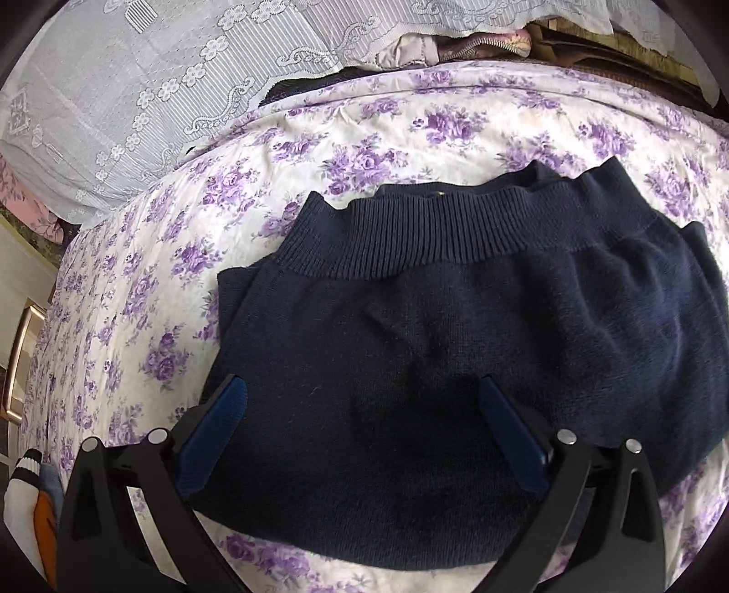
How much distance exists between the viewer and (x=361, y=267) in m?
0.168

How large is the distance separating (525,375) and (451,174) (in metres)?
0.166

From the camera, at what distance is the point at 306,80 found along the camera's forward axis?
0.346 metres

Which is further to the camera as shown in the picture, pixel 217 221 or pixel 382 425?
pixel 217 221

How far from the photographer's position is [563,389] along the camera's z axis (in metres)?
0.091

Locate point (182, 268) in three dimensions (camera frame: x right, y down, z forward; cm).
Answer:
(-17.8, -3.0, 23.7)

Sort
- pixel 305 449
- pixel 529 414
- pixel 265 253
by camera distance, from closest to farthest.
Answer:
pixel 529 414 < pixel 305 449 < pixel 265 253

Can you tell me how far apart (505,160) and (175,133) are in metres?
0.572

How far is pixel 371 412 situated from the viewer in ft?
0.409

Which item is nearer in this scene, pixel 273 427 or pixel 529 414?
pixel 529 414

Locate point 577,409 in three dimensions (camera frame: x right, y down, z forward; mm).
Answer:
(91, 46, 84)

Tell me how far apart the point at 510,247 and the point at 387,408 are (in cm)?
10.5

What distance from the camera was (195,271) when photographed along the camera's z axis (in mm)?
233

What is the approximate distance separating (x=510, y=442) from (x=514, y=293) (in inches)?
2.90

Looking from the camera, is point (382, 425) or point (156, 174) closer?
point (382, 425)

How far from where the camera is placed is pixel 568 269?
0.373 ft

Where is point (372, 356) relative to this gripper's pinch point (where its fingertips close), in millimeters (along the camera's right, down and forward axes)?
(6, -6, 7)

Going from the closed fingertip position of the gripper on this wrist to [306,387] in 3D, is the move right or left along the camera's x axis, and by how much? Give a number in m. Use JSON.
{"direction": "left", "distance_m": 0.028}

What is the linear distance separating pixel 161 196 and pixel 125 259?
0.370 ft

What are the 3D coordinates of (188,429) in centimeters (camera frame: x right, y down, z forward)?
(-5.6, 4.3, 7.1)

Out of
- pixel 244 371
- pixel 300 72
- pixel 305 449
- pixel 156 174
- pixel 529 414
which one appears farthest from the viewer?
pixel 156 174

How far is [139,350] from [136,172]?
0.535m

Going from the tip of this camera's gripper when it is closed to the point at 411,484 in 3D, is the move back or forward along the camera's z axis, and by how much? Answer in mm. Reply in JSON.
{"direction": "back", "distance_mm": 29}

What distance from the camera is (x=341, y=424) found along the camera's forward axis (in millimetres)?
125

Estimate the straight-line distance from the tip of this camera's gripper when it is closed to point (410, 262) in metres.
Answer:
0.066

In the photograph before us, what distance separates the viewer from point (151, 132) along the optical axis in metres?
0.377

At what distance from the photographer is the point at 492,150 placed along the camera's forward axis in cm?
19.6
